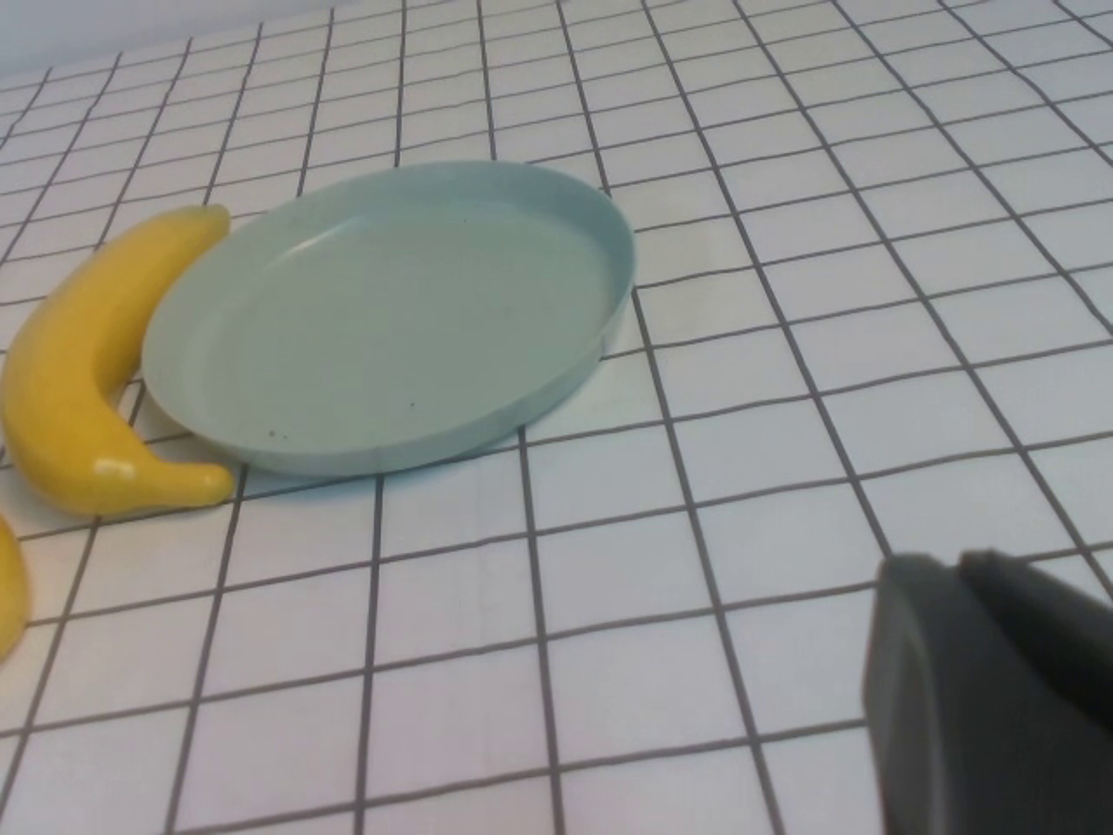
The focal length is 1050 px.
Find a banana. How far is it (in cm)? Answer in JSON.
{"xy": [75, 352], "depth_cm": 38.7}
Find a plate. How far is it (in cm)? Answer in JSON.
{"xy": [411, 312], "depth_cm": 42.1}
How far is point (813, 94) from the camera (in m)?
0.52
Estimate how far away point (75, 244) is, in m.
0.52
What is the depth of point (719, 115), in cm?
51.9
